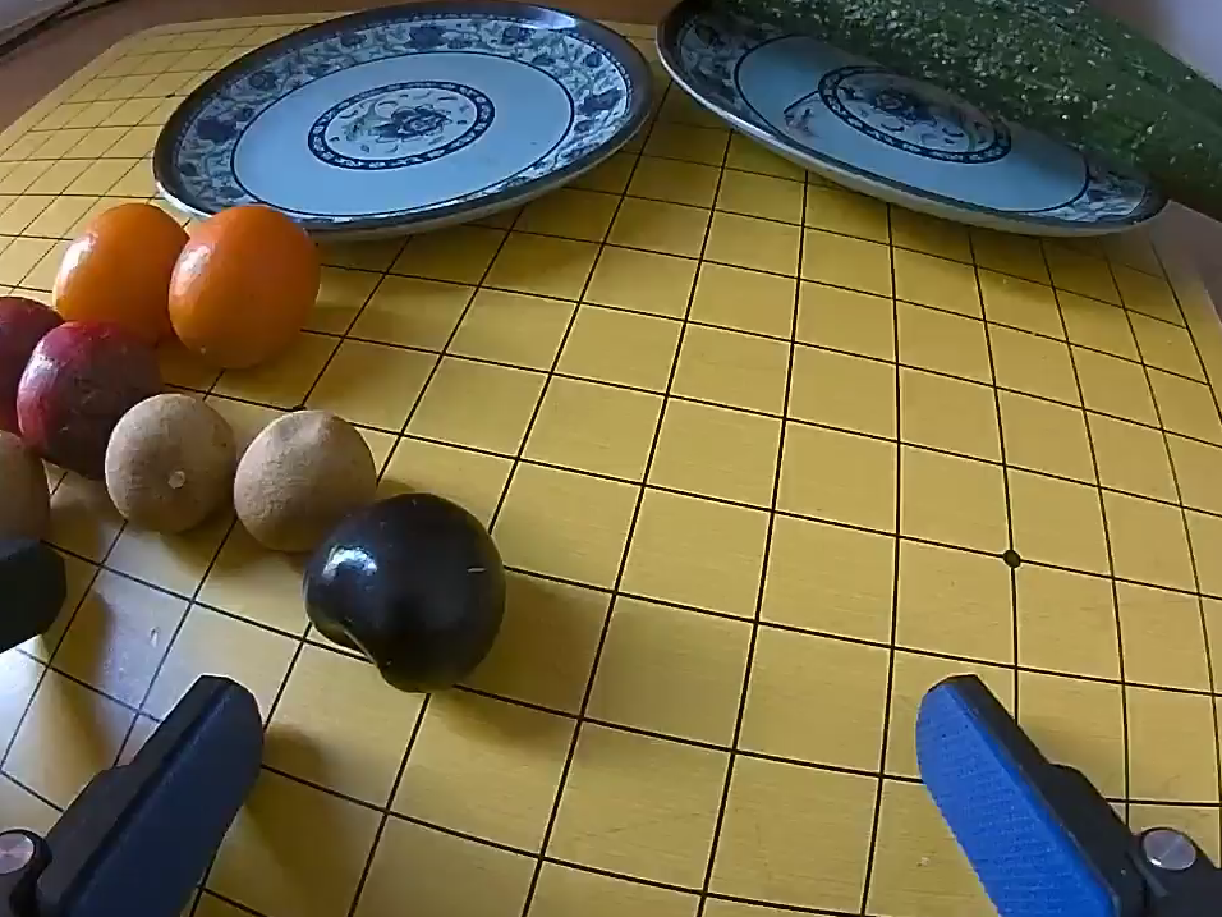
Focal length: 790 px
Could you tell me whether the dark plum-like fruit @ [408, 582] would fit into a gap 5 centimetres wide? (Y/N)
Y
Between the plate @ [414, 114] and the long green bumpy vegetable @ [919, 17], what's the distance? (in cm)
My estimate is 15.5 centimetres.
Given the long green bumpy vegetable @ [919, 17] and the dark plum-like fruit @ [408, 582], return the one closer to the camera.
That's the dark plum-like fruit.
